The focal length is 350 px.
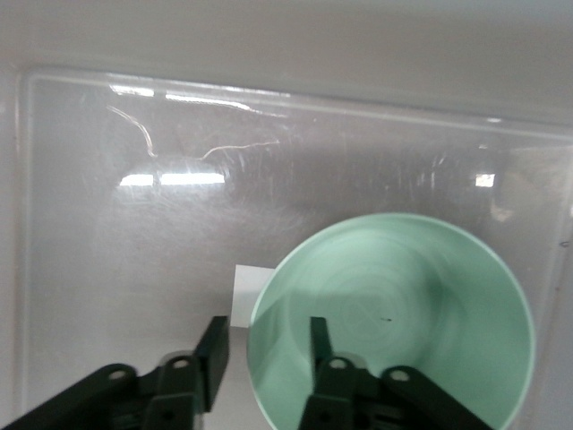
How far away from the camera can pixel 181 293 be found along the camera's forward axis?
19.4cm

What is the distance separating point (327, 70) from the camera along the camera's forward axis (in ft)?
0.564

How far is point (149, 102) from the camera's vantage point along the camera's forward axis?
17.9 centimetres

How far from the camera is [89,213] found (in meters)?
0.189

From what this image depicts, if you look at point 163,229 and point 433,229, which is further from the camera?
point 163,229

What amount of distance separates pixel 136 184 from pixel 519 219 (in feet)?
0.678

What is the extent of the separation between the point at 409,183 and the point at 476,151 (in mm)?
38

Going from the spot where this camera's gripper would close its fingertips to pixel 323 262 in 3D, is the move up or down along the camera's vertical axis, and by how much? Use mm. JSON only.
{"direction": "up", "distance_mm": 38}

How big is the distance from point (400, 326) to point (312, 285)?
55mm

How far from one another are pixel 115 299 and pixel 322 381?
140 mm

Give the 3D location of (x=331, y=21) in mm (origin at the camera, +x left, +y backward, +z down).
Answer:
(-21, -171, -98)

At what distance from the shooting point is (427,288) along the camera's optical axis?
18.8cm

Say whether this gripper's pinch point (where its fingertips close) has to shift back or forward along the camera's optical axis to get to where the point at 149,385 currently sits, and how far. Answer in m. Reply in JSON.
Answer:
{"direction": "back", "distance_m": 0.052}

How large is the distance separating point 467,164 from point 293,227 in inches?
3.83

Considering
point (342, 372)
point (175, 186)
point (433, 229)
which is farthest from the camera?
point (175, 186)

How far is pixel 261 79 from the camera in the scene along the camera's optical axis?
0.172m

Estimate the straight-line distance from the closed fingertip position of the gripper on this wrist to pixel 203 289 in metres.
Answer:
0.052

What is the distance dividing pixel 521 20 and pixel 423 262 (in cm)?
12.9

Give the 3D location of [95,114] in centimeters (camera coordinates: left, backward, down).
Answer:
(10.2, -18.0, -5.5)

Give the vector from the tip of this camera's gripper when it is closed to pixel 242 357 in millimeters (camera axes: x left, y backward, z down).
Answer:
(17, -33, 17)

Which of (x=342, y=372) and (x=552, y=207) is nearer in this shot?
(x=342, y=372)

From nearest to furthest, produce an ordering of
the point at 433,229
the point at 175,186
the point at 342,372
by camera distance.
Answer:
the point at 342,372 < the point at 433,229 < the point at 175,186

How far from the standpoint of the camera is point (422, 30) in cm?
17.1

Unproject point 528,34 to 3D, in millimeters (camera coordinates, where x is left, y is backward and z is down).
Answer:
(-118, -170, -91)

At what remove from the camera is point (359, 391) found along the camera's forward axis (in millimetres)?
108

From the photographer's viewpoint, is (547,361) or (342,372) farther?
(547,361)

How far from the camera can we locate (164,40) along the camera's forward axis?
17.2cm
